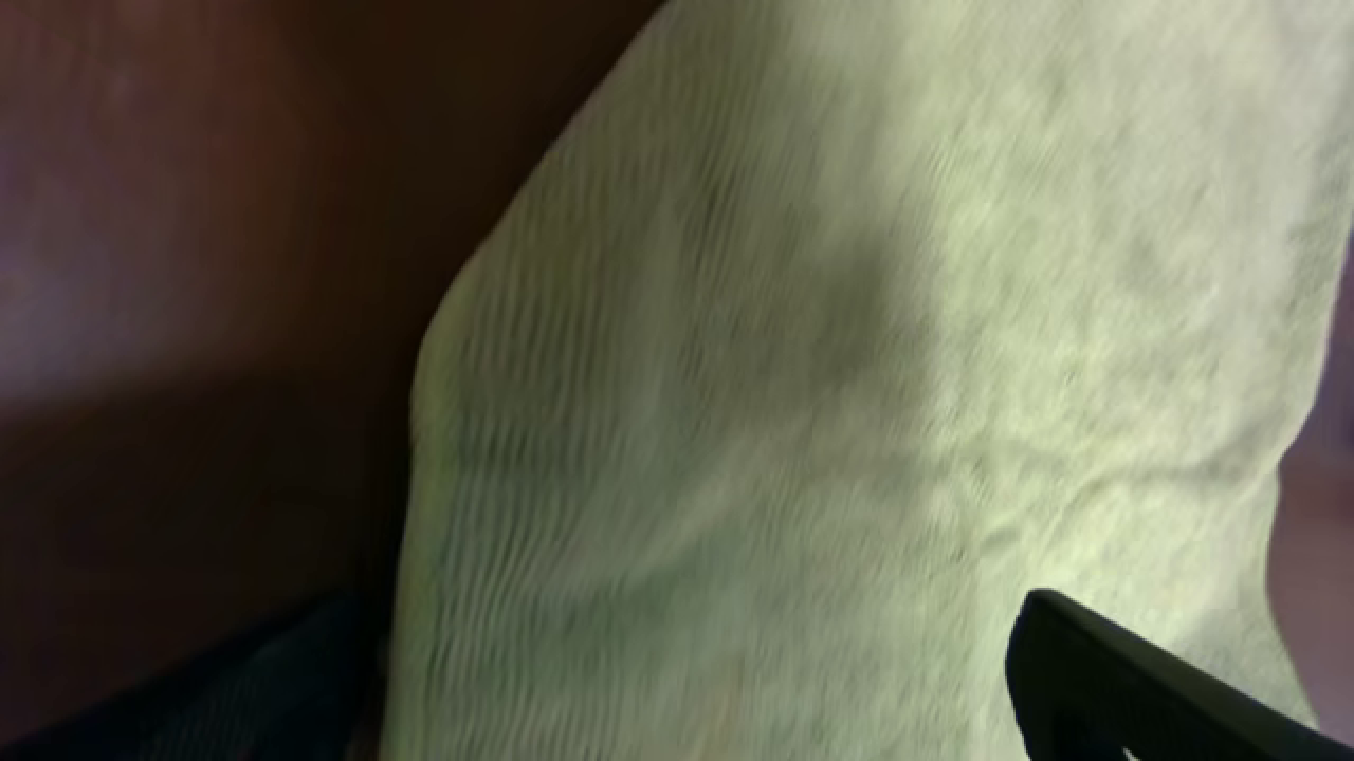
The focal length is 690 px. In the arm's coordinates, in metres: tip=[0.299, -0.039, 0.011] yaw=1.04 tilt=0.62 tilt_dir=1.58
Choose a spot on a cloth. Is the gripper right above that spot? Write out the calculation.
Cloth: at (872, 360)
Where the gripper would land: (603, 564)
Offset right in the picture: about 0.059 m
Offset up in the picture: about 0.032 m
Picture right, in the arm's axes = (cos(yaw), sin(yaw)) = (cos(1.04), sin(1.04)) = (0.506, 0.862)
Picture up, in the arm's axes = (-sin(yaw), cos(yaw)) = (-0.862, 0.506)
Move = offset right * picture right + offset up * picture up = 0.059 * (0.506, 0.862) + 0.032 * (-0.862, 0.506) = (0.002, 0.067) m
Target = tip + move = (0.299, -0.039) + (0.002, 0.067) = (0.301, 0.028) m
Distance to move = sqrt(0.002^2 + 0.067^2) = 0.067 m
Lined up (within 0.02 m)? 0.067 >= 0.02, so no
